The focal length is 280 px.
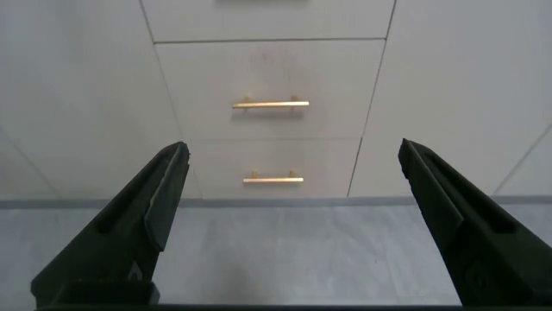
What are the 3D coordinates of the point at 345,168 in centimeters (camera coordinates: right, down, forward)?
(19.7, 4.3, 79.3)

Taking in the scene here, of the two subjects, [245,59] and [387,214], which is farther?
[387,214]

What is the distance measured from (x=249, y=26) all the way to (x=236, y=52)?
0.181ft

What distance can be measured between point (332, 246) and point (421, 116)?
41.4cm

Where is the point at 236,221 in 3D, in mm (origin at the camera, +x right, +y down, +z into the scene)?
(-116, 207, 862)

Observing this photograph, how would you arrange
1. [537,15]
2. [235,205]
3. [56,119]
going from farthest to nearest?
[235,205], [56,119], [537,15]

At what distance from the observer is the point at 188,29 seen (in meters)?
0.505

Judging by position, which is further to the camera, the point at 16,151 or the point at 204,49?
the point at 16,151

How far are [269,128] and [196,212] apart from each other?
407mm

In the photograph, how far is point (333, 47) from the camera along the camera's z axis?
1.793 ft

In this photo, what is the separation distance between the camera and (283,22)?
1.664 feet

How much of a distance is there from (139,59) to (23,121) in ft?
1.163

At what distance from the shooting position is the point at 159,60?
1.784ft

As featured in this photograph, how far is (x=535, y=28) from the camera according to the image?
49.2cm

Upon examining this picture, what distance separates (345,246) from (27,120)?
2.787ft

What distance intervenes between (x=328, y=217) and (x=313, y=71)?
462 millimetres

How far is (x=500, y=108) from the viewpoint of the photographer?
2.041ft

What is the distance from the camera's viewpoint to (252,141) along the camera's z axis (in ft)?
2.312

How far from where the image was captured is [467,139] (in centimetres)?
69.6

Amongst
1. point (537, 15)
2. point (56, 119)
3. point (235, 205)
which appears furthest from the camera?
point (235, 205)

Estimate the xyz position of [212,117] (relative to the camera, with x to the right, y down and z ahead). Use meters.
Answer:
(-0.142, -0.081, 0.646)

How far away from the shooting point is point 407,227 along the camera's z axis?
82.2 cm

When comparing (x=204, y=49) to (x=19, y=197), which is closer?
(x=204, y=49)
